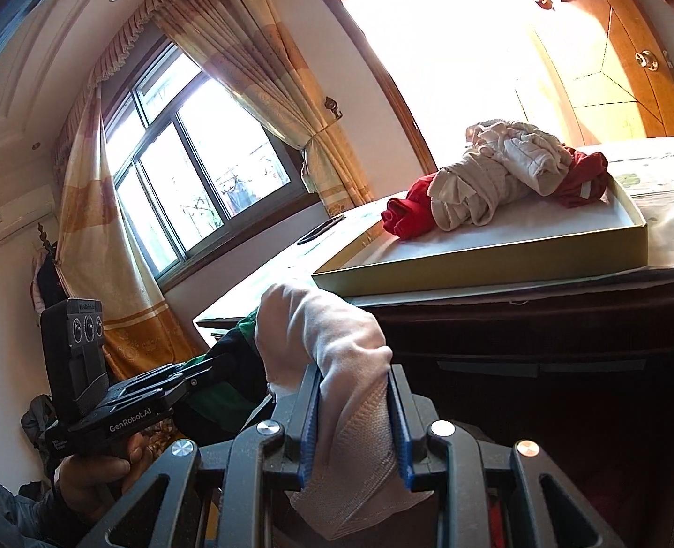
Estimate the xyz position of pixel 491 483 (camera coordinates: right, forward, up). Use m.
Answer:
(0.043, 0.056, -0.058)

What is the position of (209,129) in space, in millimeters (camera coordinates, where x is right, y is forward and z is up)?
(-783, 1482, 893)

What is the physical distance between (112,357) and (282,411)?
2190mm

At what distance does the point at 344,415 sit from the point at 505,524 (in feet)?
0.212

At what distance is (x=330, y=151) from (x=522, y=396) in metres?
1.227

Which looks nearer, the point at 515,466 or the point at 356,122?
the point at 515,466

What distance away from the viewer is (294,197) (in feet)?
4.804

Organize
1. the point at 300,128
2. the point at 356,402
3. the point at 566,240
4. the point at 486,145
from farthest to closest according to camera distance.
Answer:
the point at 300,128 → the point at 486,145 → the point at 566,240 → the point at 356,402

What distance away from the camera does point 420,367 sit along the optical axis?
36.0 cm

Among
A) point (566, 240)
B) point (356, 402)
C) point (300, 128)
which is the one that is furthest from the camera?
point (300, 128)

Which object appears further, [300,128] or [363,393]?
[300,128]

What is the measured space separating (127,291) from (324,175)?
1.520m

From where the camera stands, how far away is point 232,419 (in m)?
0.191

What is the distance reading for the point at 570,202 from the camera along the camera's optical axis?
0.213 m

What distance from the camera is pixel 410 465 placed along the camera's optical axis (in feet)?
0.210

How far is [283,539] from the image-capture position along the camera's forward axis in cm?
19.2

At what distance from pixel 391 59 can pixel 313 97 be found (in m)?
0.435

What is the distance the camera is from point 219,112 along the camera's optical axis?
1.419 m

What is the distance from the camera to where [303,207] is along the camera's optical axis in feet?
4.672

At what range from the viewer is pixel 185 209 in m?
1.783

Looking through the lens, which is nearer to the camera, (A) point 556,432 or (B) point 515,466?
(B) point 515,466

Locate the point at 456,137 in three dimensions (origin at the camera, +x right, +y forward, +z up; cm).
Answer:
(56.4, 119.5, 67.3)

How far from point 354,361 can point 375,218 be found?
1.748 feet
